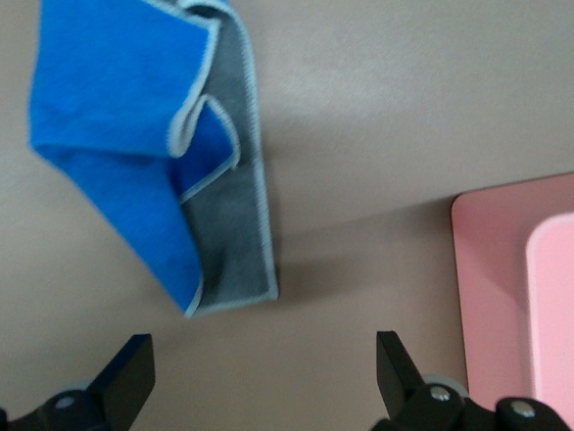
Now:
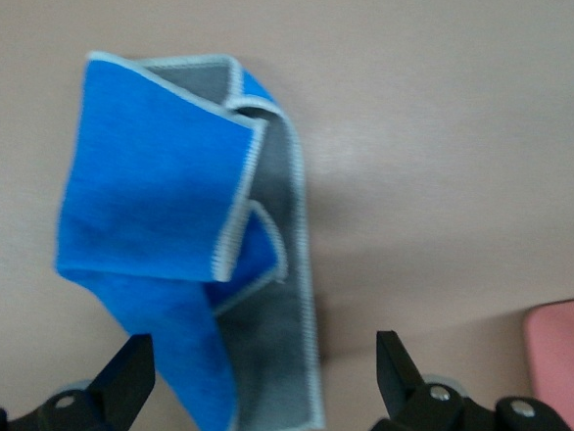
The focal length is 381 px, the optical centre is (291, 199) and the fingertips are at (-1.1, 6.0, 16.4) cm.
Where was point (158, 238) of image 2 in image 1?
[120, 121]
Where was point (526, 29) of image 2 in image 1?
out of view
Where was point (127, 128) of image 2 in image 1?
[88, 25]
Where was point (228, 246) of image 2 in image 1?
[184, 127]
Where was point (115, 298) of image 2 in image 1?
[86, 178]
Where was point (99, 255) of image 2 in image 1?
[67, 132]
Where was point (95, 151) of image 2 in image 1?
[57, 44]
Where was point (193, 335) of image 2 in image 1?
[159, 214]
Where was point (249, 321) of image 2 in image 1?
[209, 208]
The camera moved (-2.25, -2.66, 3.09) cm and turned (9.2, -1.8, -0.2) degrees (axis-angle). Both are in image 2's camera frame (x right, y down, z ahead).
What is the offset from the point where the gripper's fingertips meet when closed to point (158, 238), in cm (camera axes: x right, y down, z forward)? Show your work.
Match in image 1: (120, 121)
Lens distortion: small
Corrected for the turn = (120, 121) rotated by (-9.2, 1.8, 0.2) degrees = (138, 183)
Shift in y = 183 - 238 = -55 px
Pixels from centre = 183 - 199 = -16 px
Depth = (focal length × move down - pixels from centre × move ahead) / shift = (381 × (-2.66) - (-16) × 3.09) / (-55) = (-1013.46 - (-49.44)) / (-55) = -964.02 / (-55) = 17.5 cm
Right of the camera = (x - centre x) × depth / focal length = (158 - 291) × 17.5 / 381 = -6.1 cm
Down from the camera = (y - centre y) × depth / focal length = (238 - 199) × 17.5 / 381 = 1.8 cm
From the fingertips = (right, down, depth) - fingertips = (-6.1, 1.8, 17.5) - (-1.1, 6.0, 16.4) = (-5.0, -4.2, 1.1) cm
Between the fingers? no
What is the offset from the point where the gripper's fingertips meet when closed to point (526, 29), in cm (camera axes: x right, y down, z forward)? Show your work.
Match in image 1: out of view, so can't triangulate
Depth ≈ 22.3 cm
Right of the camera ≈ 14.0 cm
Down from the camera ≈ -10.1 cm
From the fingertips = (right, down, depth) - fingertips = (14.0, -10.1, 22.3) - (-1.1, 6.0, 16.4) = (15.1, -16.1, 5.9) cm
Between the fingers? no
